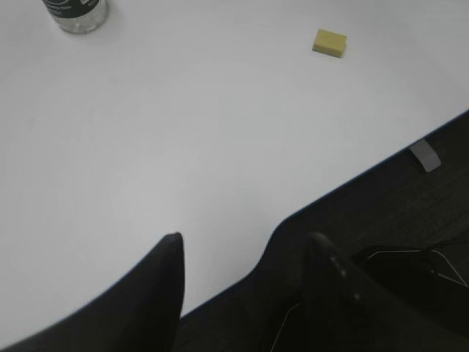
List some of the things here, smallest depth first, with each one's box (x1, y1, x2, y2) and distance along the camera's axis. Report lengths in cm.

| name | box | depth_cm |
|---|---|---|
| yellow block | [313, 29, 347, 57] | 37.7 |
| clear jar | [44, 0, 108, 34] | 38.5 |

